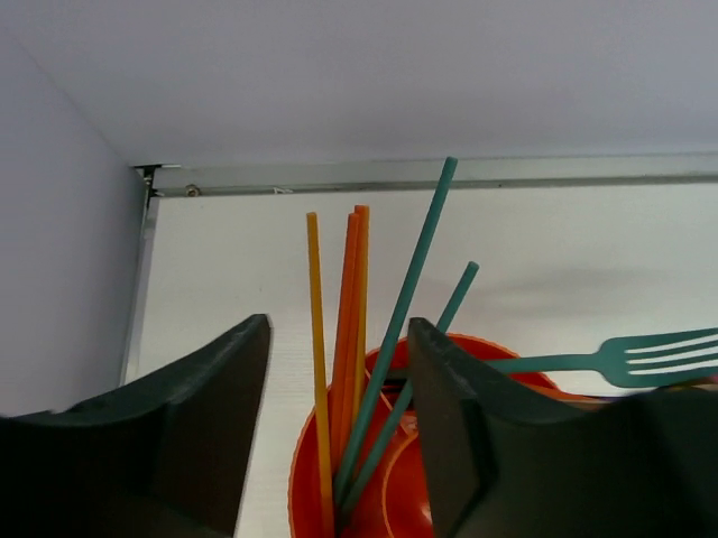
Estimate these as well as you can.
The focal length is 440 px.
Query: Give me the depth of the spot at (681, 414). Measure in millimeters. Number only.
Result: 33
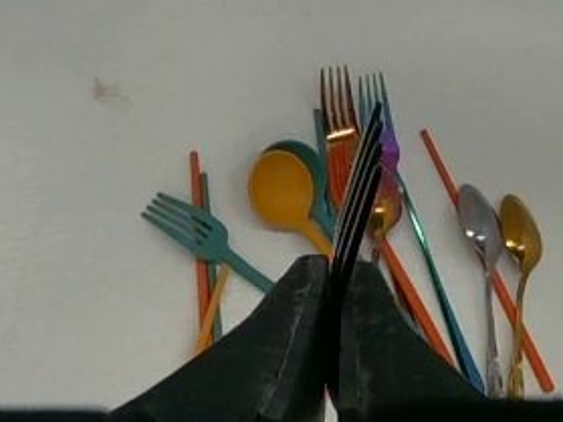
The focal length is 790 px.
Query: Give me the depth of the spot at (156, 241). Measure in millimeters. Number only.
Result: 440
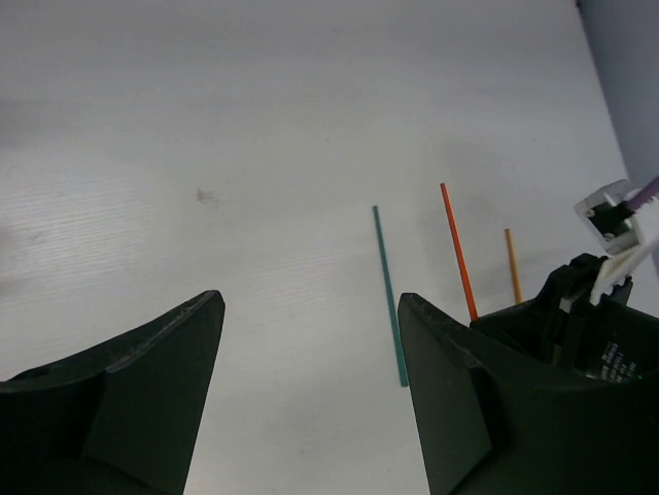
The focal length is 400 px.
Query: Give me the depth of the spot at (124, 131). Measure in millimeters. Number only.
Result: 345
